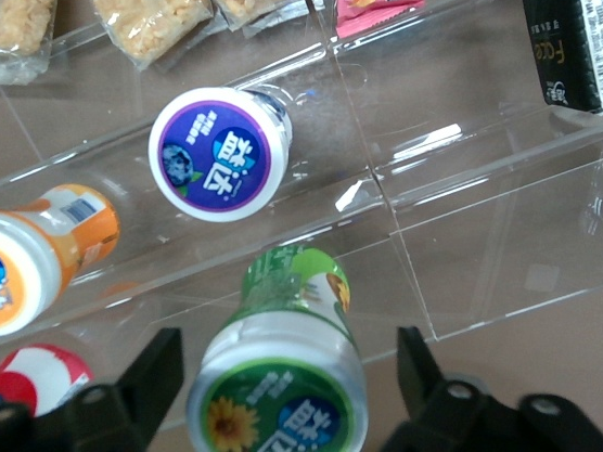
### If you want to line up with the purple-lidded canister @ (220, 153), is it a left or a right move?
I'd say left.

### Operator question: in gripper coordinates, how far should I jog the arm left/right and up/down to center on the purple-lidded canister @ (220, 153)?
You'd move 0.029 m to the left and 0.067 m up.

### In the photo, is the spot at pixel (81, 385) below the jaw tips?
Yes.

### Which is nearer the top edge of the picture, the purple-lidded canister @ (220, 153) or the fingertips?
The purple-lidded canister @ (220, 153) is closer to the top edge than the fingertips.

